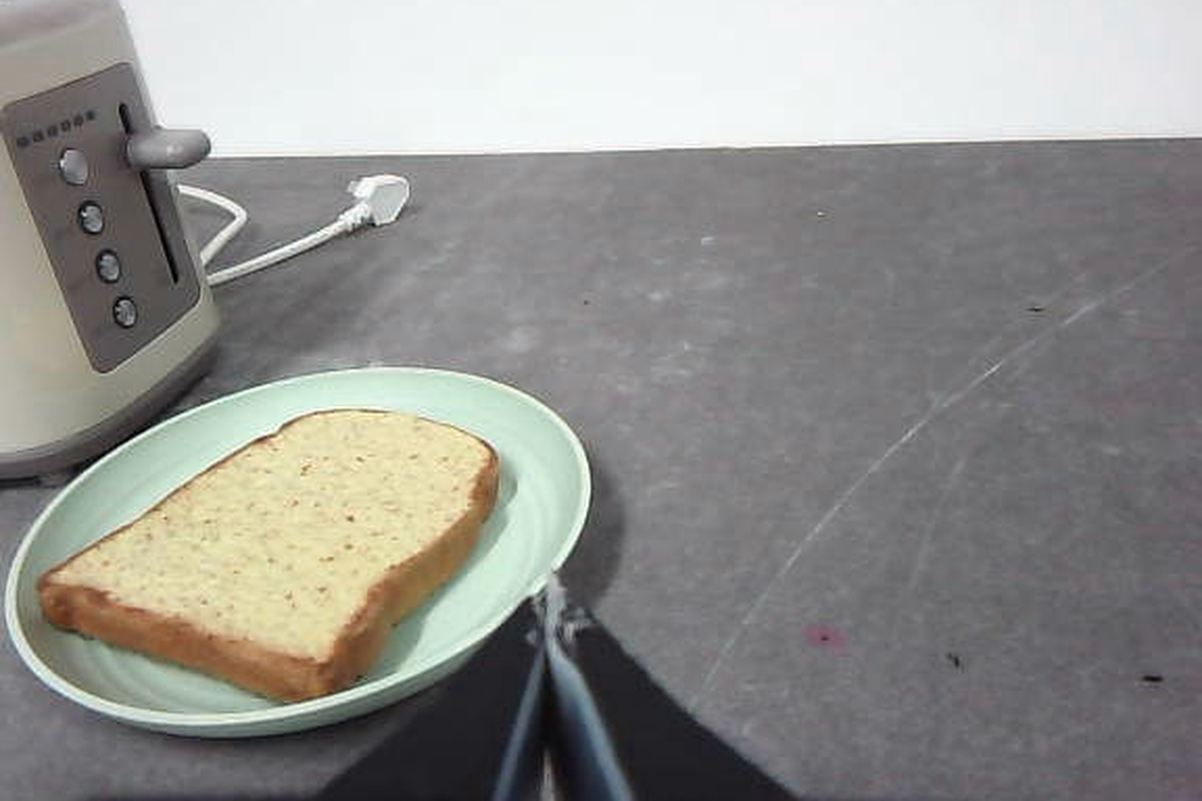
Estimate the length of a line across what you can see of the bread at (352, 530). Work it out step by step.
Actual size ≈ 13.6 cm
Edges: (151, 659), (487, 445)
Size in the image = √((487 − 151)² + (659 − 445)²) = 398 px
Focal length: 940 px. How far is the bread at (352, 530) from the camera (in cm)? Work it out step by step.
Distance from the camera = focal length × actual size / size in the image = 940 × 13.6 / 398 = 32.1 cm
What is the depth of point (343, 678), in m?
0.269
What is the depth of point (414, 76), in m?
0.750
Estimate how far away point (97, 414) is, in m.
0.398
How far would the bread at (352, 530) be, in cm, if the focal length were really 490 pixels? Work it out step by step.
Distance from the camera = focal length × actual size / size in the image = 490 × 13.6 / 398 = 16.7 cm
